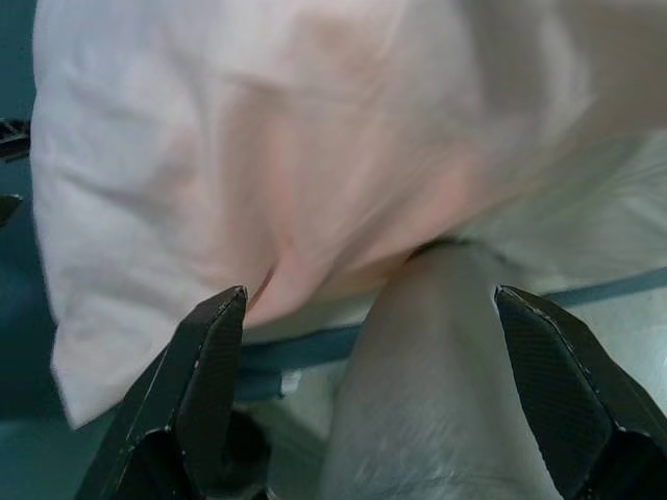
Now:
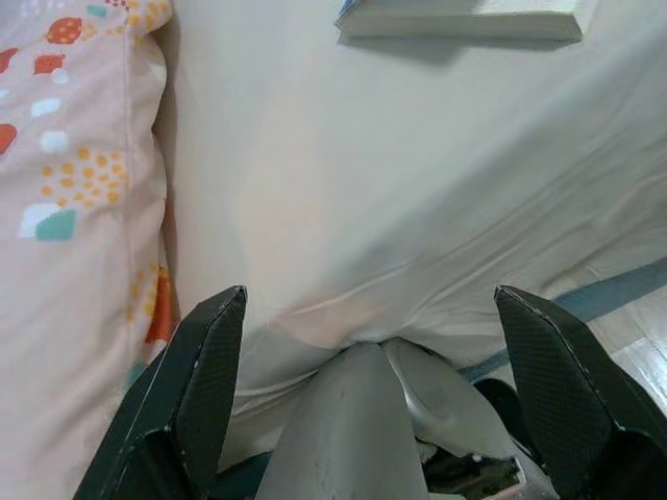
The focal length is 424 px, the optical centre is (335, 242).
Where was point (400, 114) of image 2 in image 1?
out of view
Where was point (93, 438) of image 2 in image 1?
[155, 262]
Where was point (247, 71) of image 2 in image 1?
out of view
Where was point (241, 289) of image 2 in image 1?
on the gripper
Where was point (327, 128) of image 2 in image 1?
out of view
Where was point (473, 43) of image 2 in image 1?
out of view
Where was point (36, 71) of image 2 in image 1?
out of view
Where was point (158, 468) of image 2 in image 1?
on the gripper
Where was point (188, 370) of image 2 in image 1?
on the gripper
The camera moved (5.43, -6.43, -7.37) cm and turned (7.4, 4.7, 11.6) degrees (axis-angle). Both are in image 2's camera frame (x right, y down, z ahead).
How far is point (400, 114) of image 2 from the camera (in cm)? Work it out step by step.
Same point in image 1: out of view, so can't triangulate
Depth: about 23.8 cm
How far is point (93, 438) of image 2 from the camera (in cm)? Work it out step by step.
Same point in image 1: (155, 262)
Lens distortion: small
Corrected for the turn = (155, 262) rotated by (-7.4, -4.7, -11.6) degrees = (122, 361)
Disparity in y = 361 - 438 = -77 px
Pixels from centre = 361 - 242 = 119 px
Depth = (focal length * move down - pixels from centre * move ahead) / disparity = (424 * (-6.43) - 119 * (-7.37)) / (-77) = (-2726.32 - (-877.03)) / (-77) = -1849.29 / (-77) = 24.0 cm
